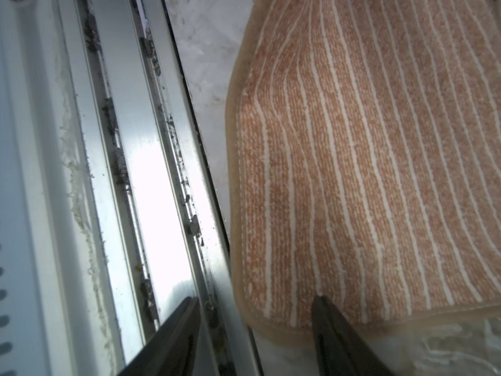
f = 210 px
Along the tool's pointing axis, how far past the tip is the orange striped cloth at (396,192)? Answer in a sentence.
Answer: Looking down the gripper's axis, the fingertips are behind the orange striped cloth by 0.047 m.
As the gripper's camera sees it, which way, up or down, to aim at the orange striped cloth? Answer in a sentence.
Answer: To face the orange striped cloth head-on, the arm should shift in its camera frame up.
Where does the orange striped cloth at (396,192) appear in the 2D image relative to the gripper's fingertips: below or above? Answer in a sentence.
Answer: The orange striped cloth at (396,192) appears above the gripper's fingertips in the 2D image.
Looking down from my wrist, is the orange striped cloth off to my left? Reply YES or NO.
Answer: NO
